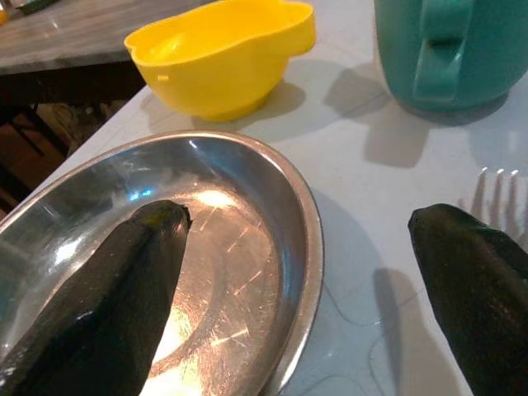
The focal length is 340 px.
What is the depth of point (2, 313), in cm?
14.6
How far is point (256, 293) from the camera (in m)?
0.13
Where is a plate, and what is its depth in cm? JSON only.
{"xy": [246, 297], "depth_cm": 12.9}
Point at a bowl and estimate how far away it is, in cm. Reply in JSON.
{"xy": [213, 59], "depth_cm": 17.5}
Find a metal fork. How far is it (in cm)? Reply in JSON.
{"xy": [503, 210], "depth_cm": 12.8}
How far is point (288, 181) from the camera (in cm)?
12.7
